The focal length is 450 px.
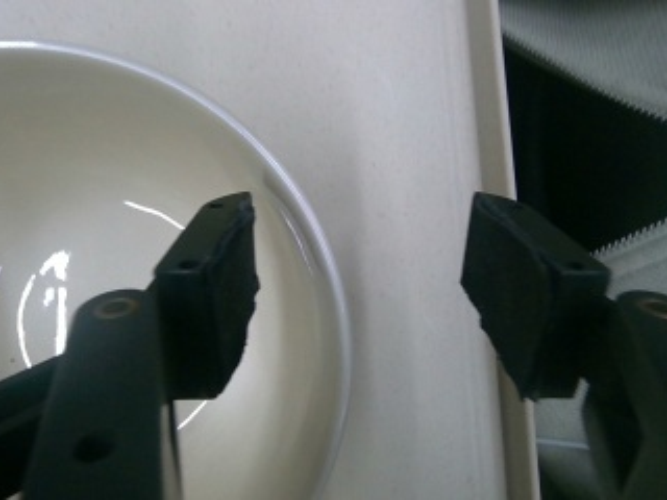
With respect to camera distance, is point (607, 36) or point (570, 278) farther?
point (607, 36)

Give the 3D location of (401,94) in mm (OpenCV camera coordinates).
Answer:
(24, -54, 158)

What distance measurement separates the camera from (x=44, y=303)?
5.70 inches

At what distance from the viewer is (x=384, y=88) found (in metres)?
0.158

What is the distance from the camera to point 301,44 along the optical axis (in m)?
0.155

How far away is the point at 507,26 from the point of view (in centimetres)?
16.9

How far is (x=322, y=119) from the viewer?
0.155 metres

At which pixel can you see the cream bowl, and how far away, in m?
[46,259], 0.146 m

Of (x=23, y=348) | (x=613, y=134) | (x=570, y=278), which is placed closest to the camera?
(x=570, y=278)

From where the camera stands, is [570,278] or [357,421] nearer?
[570,278]

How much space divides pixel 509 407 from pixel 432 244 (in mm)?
63

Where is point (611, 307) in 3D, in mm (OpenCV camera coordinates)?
(48, 10, 77)

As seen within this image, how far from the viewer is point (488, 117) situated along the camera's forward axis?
0.159 m

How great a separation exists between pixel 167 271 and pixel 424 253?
0.101 m

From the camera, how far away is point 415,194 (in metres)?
0.158

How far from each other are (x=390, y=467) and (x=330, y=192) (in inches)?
3.82

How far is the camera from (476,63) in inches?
6.32

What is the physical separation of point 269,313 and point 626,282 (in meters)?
0.135
